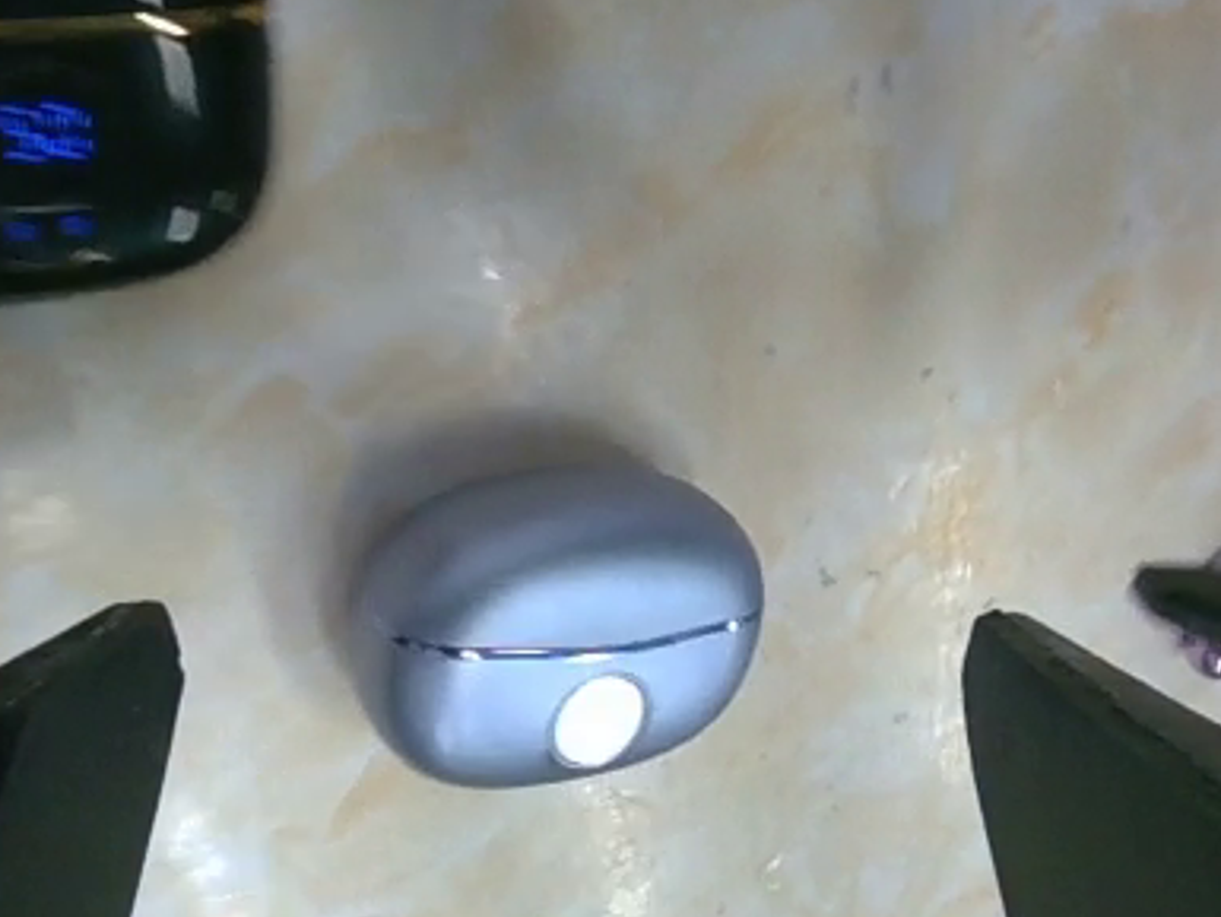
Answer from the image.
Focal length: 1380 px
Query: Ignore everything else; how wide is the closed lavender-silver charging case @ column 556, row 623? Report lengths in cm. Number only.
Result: 6.2
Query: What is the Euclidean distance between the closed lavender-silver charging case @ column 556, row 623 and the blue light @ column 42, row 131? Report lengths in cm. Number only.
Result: 9.2
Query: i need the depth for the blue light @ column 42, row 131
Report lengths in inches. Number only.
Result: 5.3
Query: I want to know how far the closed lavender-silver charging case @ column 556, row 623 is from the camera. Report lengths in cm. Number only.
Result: 18.8
